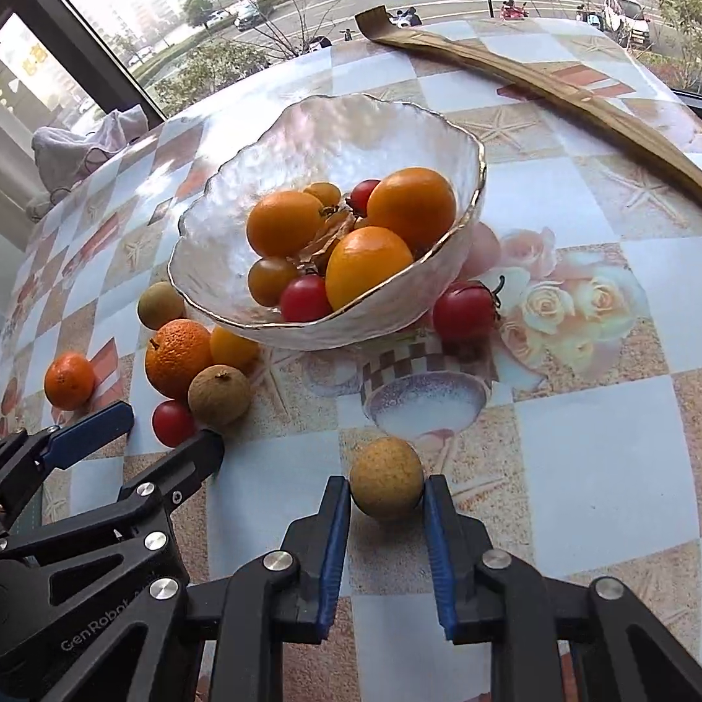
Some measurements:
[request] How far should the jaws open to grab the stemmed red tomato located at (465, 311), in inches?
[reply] approx. 0.9 inches
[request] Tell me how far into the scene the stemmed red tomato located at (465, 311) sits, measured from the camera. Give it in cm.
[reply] approx. 12.7 centimetres
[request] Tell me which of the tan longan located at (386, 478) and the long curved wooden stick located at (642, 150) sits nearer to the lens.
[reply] the tan longan
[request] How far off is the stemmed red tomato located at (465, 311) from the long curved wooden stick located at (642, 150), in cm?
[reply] approx. 14.6 centimetres
